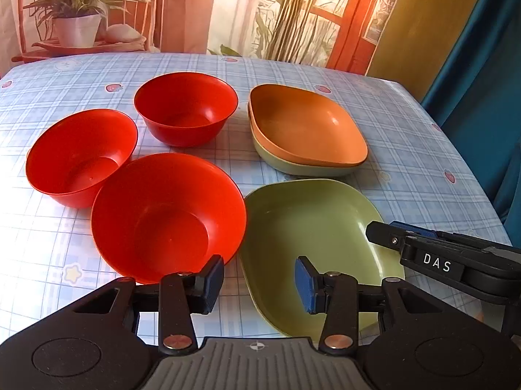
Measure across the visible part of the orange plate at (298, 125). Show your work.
Physical span ≈ 14.4 cm
Opposite edges: (251, 117), (363, 137)
Span in the image = √((363 − 251)² + (137 − 117)²) = 114 px
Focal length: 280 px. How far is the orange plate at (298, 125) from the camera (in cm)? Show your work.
Distance = focal length × physical span / span in the image = 280 × 14.4 / 114 = 35.4 cm
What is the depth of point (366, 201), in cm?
25.9
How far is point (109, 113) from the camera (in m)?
0.243
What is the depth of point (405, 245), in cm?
17.9
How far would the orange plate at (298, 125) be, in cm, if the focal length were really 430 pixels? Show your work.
Distance = focal length × physical span / span in the image = 430 × 14.4 / 114 = 54.3 cm
